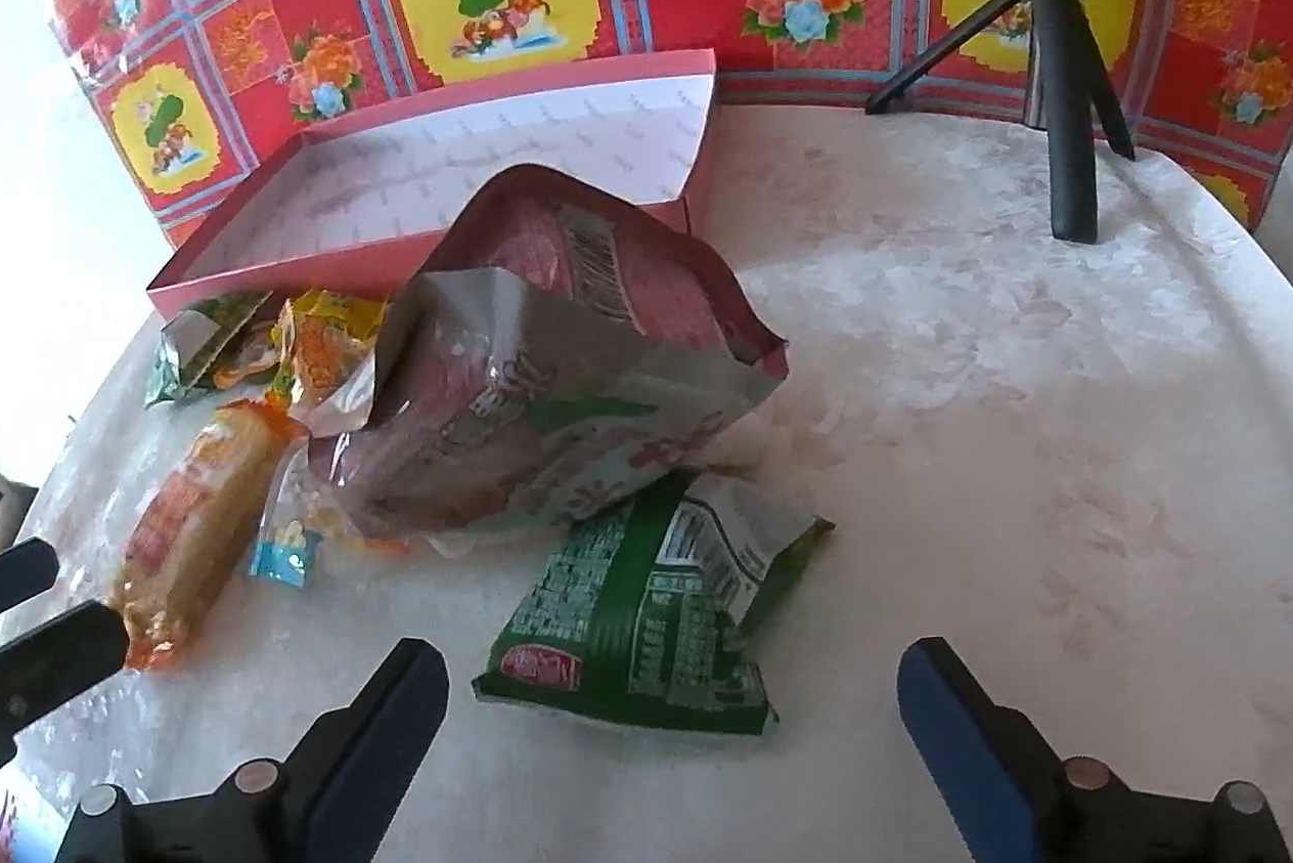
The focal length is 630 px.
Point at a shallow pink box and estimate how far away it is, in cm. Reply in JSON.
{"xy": [353, 203], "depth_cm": 28.7}
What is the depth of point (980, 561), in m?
0.137
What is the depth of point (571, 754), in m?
0.123
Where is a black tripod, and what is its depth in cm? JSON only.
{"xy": [1074, 78], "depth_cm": 18.4}
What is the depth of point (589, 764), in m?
0.121
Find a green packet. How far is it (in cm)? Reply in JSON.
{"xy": [636, 618], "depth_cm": 10.9}
